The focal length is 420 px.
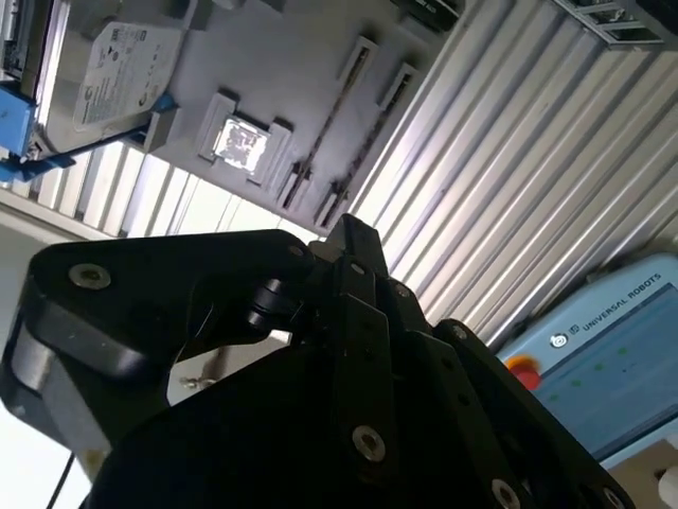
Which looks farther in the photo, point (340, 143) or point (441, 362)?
point (340, 143)

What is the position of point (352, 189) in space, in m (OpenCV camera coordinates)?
(0.012, -0.055, 0.359)

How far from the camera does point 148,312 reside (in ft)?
0.240

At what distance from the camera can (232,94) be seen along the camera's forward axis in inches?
12.73

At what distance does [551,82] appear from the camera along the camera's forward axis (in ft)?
1.079

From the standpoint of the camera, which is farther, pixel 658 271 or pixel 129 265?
pixel 658 271

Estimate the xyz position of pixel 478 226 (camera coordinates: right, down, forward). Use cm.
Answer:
(12.9, -2.5, 38.5)

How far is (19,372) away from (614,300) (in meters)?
0.442

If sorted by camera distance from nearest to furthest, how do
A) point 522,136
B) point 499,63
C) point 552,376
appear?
point 499,63 < point 522,136 < point 552,376

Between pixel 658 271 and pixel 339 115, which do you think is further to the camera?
pixel 658 271

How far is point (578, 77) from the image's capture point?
328 mm

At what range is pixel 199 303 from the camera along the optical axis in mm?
90

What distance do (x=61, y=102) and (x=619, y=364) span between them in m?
0.507

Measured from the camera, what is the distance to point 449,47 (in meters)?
0.318

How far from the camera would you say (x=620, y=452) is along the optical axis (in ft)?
1.564

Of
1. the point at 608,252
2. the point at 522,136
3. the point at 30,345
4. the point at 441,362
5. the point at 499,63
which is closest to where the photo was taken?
the point at 30,345

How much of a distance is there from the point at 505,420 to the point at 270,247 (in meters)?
0.070

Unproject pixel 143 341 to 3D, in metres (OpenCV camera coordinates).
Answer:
(-0.031, 0.014, 0.067)

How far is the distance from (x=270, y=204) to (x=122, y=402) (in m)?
0.306

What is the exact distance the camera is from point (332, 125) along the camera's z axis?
334 millimetres

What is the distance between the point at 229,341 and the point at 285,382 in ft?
0.099

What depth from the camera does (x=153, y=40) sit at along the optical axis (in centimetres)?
25.7

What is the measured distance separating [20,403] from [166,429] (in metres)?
0.035
